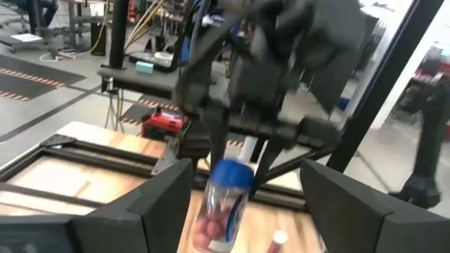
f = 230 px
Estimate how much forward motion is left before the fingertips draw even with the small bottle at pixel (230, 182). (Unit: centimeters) 8.7 cm
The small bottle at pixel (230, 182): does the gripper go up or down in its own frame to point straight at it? down
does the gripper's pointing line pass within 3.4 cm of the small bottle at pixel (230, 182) no
